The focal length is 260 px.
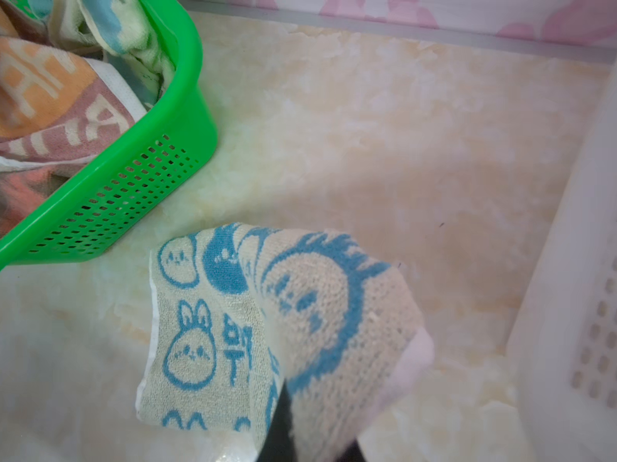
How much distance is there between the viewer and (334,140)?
0.817 ft

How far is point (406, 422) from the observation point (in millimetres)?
183

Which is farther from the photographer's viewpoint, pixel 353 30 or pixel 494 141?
pixel 353 30

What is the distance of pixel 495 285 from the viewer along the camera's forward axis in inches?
7.60

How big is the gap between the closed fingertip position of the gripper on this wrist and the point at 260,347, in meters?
0.108

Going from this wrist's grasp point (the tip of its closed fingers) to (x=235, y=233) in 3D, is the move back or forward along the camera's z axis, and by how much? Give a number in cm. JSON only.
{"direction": "forward", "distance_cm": 9.6}

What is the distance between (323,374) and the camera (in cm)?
6.9

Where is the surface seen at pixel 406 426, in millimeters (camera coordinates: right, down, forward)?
(69, 129, 182)

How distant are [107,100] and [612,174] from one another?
33.5 cm

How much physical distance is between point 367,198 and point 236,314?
14.1 centimetres

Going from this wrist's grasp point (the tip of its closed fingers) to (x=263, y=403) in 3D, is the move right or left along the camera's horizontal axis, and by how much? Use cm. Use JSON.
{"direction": "left", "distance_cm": 3.2}

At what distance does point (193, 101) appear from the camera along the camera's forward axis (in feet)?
0.675

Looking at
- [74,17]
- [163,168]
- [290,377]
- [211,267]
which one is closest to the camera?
[290,377]

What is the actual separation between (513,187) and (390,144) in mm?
103

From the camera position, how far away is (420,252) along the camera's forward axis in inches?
8.23

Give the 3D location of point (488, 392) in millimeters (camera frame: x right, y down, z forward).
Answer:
(124, 104, 178)

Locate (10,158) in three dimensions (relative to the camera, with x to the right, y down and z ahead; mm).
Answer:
(-244, -56, 212)

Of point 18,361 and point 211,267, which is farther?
point 18,361

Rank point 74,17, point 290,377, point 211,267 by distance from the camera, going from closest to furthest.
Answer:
1. point 290,377
2. point 211,267
3. point 74,17

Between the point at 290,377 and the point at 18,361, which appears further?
the point at 18,361

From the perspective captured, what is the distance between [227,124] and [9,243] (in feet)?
0.628

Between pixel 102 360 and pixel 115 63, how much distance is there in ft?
0.866

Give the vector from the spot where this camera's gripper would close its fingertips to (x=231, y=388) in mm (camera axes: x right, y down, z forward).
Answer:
(-58, 63, 104)

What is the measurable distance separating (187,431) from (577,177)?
0.290 m

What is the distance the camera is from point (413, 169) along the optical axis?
8.94 inches

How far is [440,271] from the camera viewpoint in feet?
0.665

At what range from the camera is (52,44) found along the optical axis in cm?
26.9
